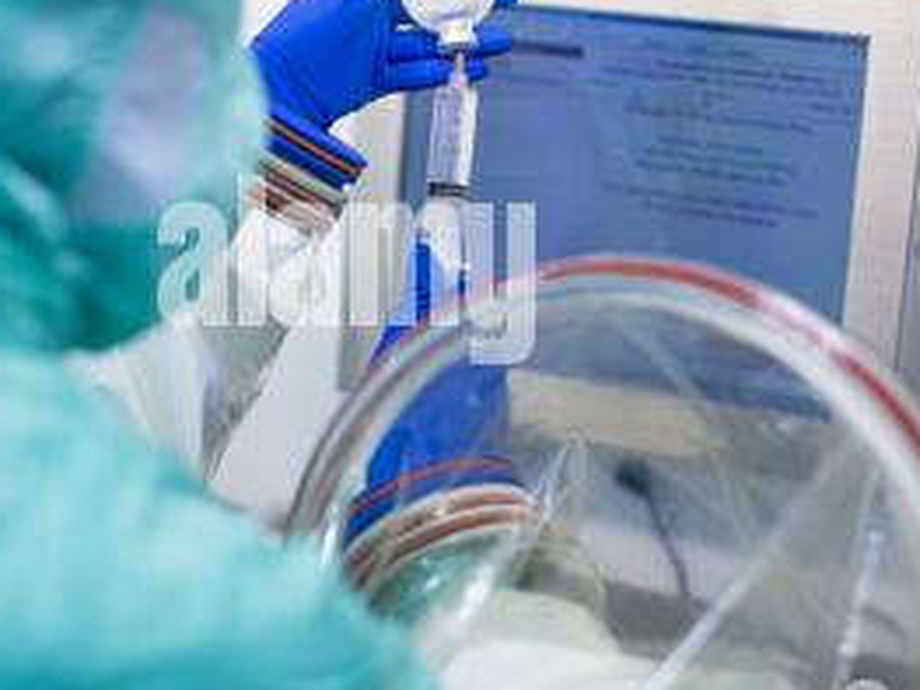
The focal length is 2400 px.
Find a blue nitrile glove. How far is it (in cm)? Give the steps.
Position in the image: (435, 418)
Opposite edges: (421, 499), (435, 257)
Span in pixels = √((435 - 421)² + (499 - 257)²) = 242 px
True span ≈ 15.5 cm
Distance = focal length · true span / span in pixels = 2400 · 15.5 / 242 = 153.7 cm
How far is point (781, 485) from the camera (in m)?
1.376
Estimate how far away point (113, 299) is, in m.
1.319
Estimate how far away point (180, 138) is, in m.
1.284
